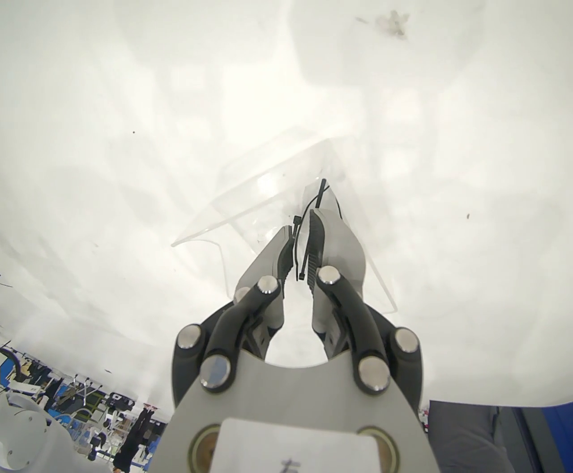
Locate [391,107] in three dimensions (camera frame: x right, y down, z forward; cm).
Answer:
(4.3, -5.2, 9.5)

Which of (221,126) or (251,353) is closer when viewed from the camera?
(251,353)

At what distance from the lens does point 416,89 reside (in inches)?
3.51

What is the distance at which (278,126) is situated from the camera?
0.11 meters

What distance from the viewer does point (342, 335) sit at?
72mm

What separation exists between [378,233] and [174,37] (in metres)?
0.15

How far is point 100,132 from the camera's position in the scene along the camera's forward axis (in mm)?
123

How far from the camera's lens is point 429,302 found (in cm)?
16.7

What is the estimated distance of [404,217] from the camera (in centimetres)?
12.6

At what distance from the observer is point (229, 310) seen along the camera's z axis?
7.9cm

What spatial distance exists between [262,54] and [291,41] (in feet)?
0.04

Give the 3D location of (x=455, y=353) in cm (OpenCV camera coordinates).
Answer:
(16.1, 12.9, 20.8)

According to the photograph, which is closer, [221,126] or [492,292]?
[221,126]

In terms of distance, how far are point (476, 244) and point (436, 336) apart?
0.11 metres

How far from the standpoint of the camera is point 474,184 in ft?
0.36

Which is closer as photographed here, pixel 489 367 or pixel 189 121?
pixel 189 121

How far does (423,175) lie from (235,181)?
103mm

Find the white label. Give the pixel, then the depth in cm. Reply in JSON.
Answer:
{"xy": [291, 446], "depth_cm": 4.3}
